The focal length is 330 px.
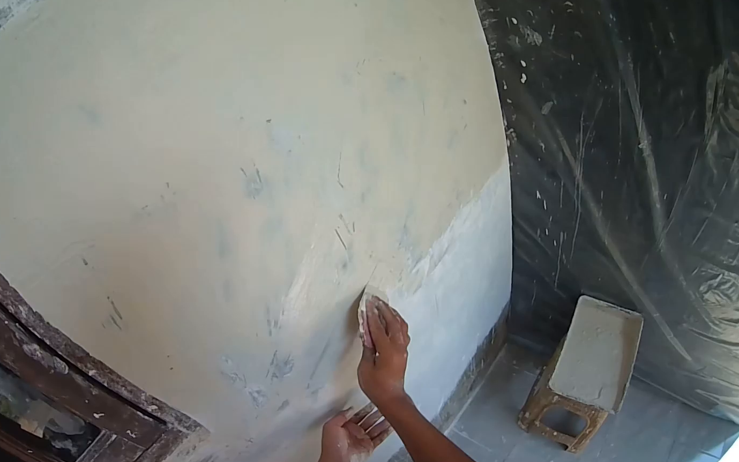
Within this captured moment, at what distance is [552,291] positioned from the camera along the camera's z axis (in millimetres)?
1069

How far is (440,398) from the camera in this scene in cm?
96.1

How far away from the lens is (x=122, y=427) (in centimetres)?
27.1

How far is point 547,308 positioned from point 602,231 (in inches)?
18.51

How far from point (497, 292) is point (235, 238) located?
0.970 m

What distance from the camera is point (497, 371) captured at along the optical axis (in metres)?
1.374

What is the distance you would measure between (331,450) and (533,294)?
99.7cm

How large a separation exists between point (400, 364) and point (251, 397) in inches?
8.54

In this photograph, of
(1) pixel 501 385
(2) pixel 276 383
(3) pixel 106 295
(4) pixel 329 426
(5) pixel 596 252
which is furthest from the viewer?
(1) pixel 501 385

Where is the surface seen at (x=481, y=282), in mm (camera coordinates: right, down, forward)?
(325, 141, 898)

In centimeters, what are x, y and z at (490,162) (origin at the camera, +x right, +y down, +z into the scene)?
(29.4, -16.6, 74.2)

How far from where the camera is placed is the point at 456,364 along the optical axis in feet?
3.152

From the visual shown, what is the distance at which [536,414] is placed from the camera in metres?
0.997

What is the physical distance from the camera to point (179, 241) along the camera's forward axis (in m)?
0.275

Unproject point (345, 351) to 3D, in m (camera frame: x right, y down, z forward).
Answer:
(-0.035, 0.196, 0.513)

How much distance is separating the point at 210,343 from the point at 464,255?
1.940 feet

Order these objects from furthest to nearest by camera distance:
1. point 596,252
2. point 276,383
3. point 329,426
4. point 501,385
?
point 501,385
point 596,252
point 329,426
point 276,383

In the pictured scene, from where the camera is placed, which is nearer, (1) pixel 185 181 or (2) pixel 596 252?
(1) pixel 185 181

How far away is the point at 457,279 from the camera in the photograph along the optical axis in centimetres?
75.7

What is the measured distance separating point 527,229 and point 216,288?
93.4cm

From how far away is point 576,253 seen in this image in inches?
35.18

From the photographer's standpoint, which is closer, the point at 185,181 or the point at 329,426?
the point at 185,181
